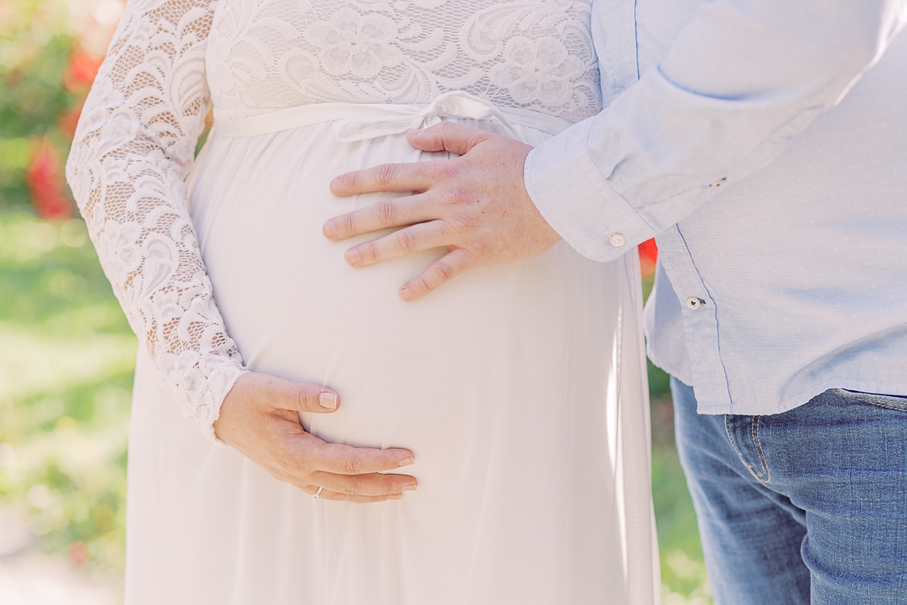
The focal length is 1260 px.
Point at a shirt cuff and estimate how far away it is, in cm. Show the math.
Position in the image: (581, 197)
Edges: (542, 144), (623, 253)
Span in pixels = sqrt((623 - 542)^2 + (253 - 144)^2) = 136 px
Real span ≈ 11.5 cm
Distance = focal length * real span / span in pixels = 1260 * 11.5 / 136 = 106.5 cm
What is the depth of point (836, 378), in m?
1.055
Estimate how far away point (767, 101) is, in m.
0.973
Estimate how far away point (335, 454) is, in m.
1.102
